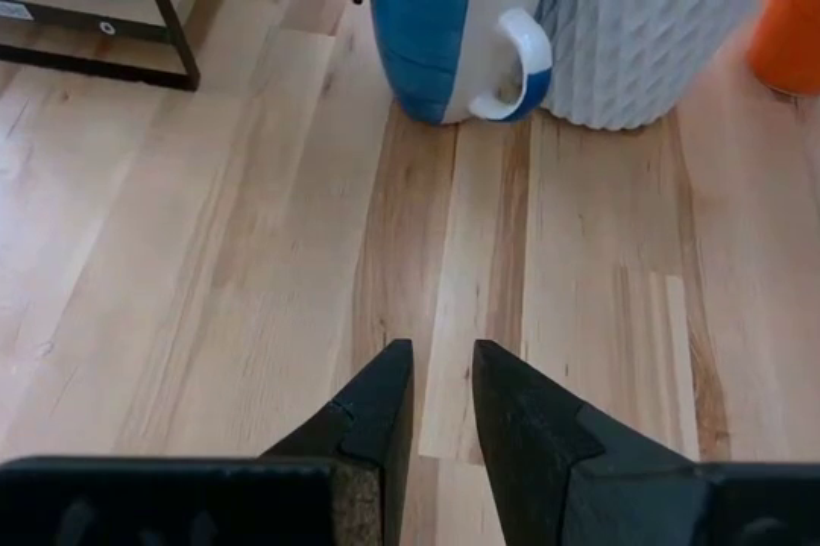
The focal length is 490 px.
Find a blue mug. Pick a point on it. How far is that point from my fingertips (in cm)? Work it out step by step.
Where the fingertips would meet: pixel (449, 363), depth ≈ 11.0 cm
Blue mug: pixel (456, 44), depth ≈ 21.8 cm
Forward = object depth − fingertip depth = 21.8 − 11.0 = 10.8 cm
Right of the fingertips ≈ 1.3 cm
Down from the fingertips ≈ -12.3 cm
Total distance = √(forward² + right² + down²) = √(10.8² + 1.3² + (-12.3)²) = 16.4 cm
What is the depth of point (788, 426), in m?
0.238
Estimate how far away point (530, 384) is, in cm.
8.2
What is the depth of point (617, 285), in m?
0.263
